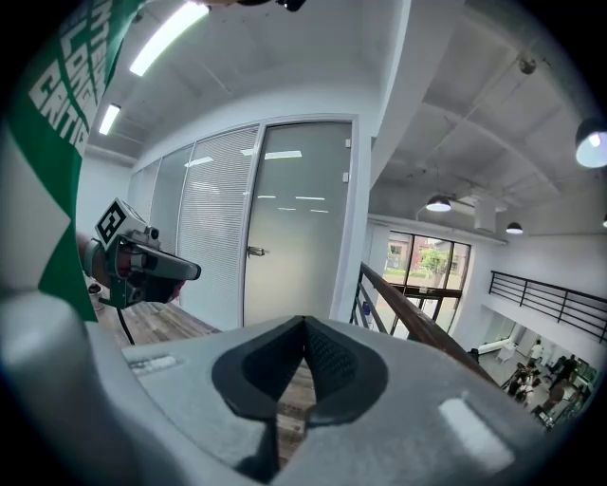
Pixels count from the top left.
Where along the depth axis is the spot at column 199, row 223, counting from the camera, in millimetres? About 1379 millimetres
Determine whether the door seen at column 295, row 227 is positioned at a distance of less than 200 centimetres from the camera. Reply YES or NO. YES
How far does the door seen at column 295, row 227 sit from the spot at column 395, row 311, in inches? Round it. About 36 inches
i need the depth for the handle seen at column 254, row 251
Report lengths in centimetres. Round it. About 126 centimetres
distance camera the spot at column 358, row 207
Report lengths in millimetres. About 982 millimetres
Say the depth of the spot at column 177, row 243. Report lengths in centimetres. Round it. About 149 centimetres
